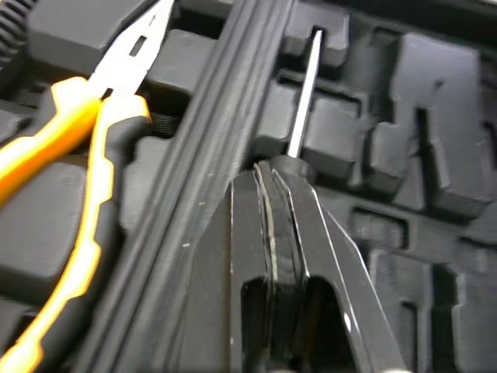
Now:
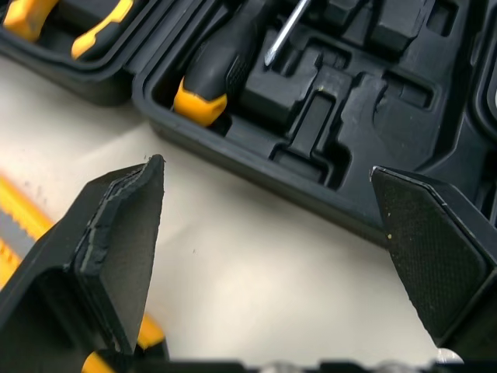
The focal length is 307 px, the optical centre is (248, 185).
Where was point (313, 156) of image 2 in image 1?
out of view
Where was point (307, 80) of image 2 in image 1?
hidden
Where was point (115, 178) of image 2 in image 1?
on the gripper
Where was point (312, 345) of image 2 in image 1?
out of view
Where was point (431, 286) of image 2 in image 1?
on the gripper
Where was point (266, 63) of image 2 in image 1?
hidden
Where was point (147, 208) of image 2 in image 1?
on the gripper
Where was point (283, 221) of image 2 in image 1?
out of view
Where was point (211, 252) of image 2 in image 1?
out of view
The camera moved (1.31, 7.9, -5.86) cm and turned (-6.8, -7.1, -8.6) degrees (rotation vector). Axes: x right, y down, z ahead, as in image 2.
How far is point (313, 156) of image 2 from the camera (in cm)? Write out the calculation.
Match in image 1: out of view, so can't triangulate
Estimated depth ≈ 14.2 cm
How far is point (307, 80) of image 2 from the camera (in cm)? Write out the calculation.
Match in image 1: hidden, so can't triangulate
Estimated depth ≈ 14.9 cm
